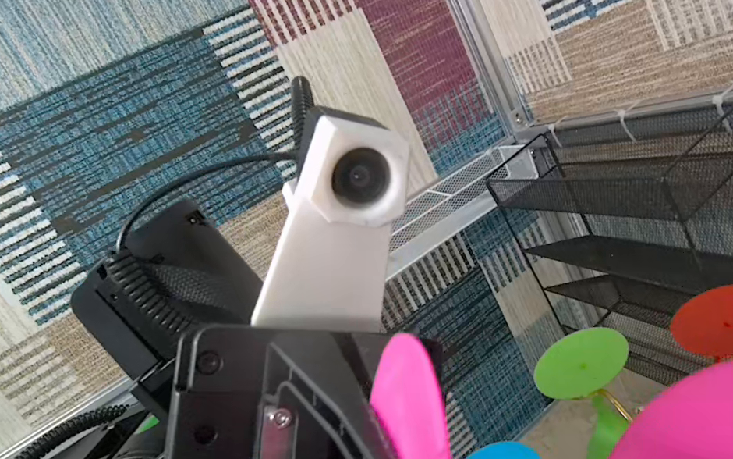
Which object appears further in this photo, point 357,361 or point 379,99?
point 379,99

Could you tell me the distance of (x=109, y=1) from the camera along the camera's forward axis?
0.683 m

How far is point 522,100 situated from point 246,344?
733mm

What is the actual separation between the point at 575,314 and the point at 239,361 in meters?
0.857

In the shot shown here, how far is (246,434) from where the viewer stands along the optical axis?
0.616ft

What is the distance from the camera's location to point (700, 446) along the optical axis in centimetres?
11.6

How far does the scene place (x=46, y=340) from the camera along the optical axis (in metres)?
0.684

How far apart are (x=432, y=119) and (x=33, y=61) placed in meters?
0.500

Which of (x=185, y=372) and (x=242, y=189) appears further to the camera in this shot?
(x=242, y=189)

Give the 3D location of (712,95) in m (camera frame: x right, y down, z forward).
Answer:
(0.348, -0.126, 0.483)

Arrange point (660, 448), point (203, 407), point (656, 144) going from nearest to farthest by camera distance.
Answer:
point (660, 448)
point (203, 407)
point (656, 144)

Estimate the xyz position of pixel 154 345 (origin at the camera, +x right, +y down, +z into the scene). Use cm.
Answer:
(-9.1, 4.8, 25.0)

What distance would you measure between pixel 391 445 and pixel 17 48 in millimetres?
696

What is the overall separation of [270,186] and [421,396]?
0.661 m

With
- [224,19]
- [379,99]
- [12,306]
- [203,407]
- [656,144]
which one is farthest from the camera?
[379,99]

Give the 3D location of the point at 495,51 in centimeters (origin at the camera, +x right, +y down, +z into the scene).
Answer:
(20.7, -26.1, 81.1)

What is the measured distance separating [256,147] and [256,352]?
1.903ft

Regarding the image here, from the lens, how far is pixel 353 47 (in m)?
0.775

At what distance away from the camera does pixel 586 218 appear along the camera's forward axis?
30.83 inches

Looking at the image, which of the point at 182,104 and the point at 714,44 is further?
the point at 182,104

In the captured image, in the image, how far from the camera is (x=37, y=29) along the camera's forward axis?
0.665 meters

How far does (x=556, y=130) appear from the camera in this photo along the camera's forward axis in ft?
2.359

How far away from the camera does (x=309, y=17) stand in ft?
2.477
